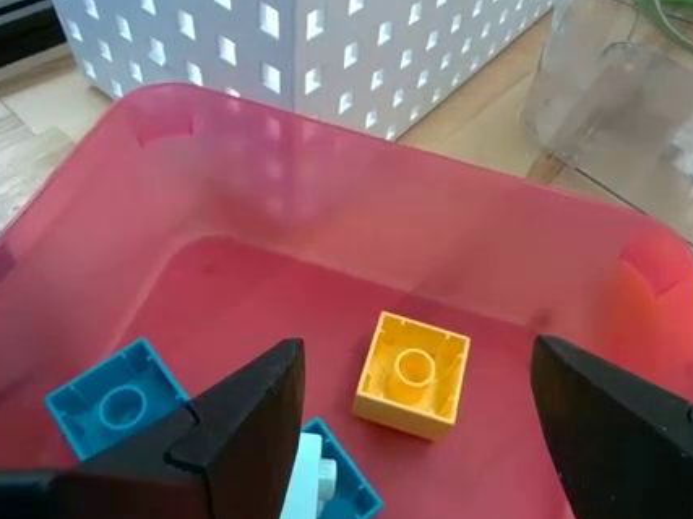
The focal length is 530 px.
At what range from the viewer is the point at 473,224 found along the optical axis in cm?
18.3

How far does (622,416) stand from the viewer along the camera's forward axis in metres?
0.071

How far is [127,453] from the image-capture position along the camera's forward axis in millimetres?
62

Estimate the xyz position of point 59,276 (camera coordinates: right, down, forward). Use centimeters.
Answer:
(-8.7, 0.5, 16.3)

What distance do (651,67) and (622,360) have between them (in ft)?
0.388

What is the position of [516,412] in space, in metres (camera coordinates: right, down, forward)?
(0.063, 0.056, 0.189)

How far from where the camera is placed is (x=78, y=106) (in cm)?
26.0

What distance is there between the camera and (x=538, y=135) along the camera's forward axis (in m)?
0.278

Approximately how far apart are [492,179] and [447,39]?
10.8 centimetres

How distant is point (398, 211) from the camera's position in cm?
18.9

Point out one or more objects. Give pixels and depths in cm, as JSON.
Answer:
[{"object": "yellow brick", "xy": [414, 372], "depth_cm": 17.3}]

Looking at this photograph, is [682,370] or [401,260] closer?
[682,370]

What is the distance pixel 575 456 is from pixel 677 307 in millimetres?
94

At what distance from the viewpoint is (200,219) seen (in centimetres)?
21.8

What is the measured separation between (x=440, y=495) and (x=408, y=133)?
17.5 cm

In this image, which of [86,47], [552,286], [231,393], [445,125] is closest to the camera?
[231,393]

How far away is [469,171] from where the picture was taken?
167 millimetres

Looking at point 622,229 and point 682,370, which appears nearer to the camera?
point 682,370
